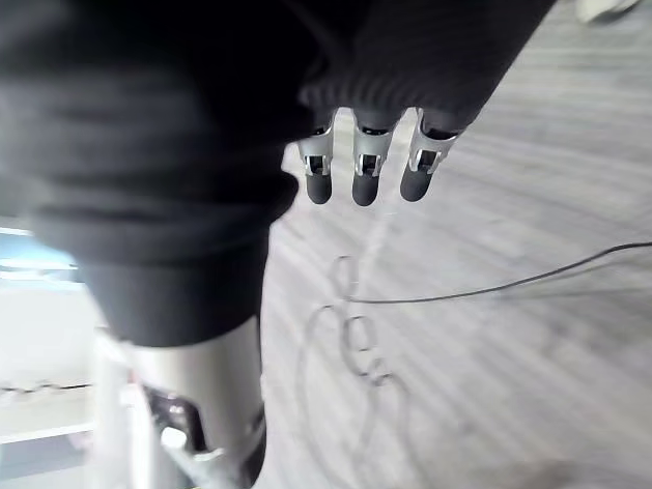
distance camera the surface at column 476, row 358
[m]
0.686m
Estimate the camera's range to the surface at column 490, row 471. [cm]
64.1cm
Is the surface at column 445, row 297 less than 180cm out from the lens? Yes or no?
yes
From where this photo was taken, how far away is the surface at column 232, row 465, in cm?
14.5cm
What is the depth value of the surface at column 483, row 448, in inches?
25.8in
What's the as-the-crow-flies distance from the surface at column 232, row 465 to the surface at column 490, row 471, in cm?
73.0cm
